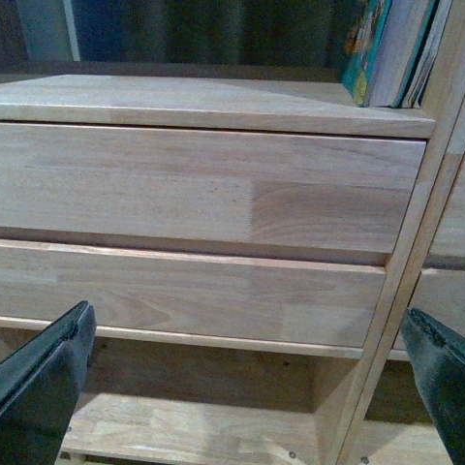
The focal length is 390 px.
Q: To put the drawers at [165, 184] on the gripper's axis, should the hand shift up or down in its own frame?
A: down
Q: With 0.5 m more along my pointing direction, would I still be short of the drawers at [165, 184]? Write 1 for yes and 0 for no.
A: 0
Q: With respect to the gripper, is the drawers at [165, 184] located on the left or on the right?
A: left
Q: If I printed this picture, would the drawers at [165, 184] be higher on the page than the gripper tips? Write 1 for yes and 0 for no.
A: 1
